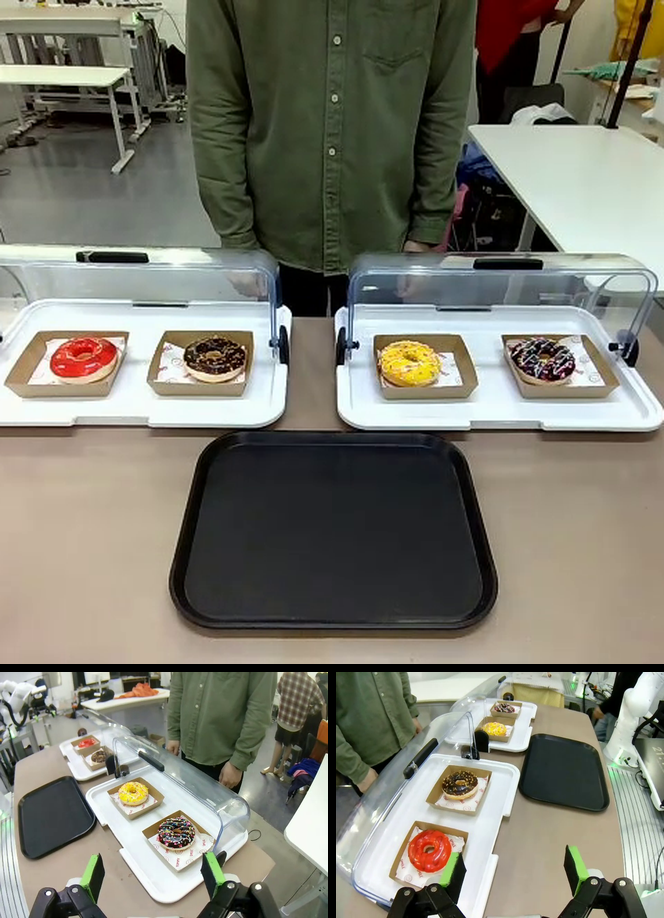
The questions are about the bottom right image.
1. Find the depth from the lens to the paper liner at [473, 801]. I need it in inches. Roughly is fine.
About 18 in.
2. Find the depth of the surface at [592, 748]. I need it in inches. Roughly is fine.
About 25 in.
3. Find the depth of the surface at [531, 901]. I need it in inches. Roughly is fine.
About 12 in.
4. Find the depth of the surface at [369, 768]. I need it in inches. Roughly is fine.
About 21 in.
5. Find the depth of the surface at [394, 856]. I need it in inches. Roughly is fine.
About 14 in.
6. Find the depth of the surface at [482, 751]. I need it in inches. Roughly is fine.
About 24 in.
